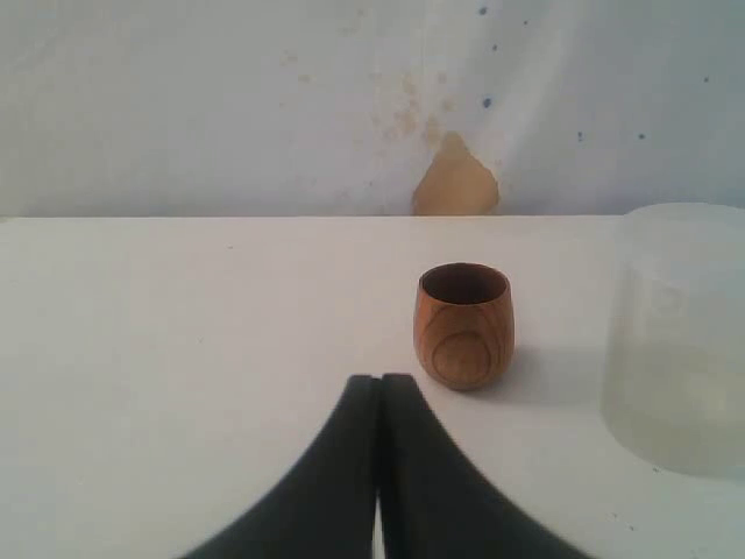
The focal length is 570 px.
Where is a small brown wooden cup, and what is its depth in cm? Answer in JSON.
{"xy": [463, 320], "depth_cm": 39.6}
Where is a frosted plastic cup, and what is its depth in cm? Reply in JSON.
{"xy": [673, 387], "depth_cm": 33.9}
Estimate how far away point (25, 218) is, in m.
0.852
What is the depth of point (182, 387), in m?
0.447
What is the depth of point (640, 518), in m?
0.321
